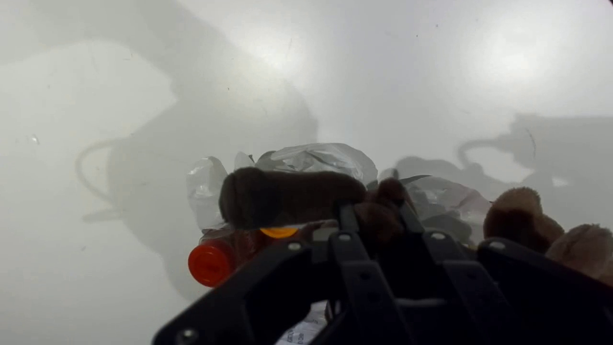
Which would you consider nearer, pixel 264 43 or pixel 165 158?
pixel 264 43

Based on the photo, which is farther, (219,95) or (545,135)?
(219,95)

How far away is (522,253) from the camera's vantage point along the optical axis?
0.12 metres

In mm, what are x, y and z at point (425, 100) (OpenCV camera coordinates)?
(121, -76, 361)

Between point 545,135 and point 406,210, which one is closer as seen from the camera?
point 406,210

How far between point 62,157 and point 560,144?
1.922ft

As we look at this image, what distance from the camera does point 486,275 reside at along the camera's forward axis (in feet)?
0.32

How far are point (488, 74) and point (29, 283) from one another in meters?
0.68

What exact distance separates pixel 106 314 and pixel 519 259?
574 mm

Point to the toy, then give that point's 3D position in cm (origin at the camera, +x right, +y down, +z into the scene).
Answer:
(287, 197), at (-1.0, 1.1, 16.7)

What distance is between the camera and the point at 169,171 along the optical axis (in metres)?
0.44

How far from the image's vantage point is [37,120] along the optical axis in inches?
18.09

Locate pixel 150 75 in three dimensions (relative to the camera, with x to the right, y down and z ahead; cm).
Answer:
(-18.5, -11.7, 41.4)

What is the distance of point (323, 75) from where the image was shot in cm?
37.6

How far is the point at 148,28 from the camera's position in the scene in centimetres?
40.1

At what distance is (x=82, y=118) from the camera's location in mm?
446

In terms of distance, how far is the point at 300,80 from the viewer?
0.38m

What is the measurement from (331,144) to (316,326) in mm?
223
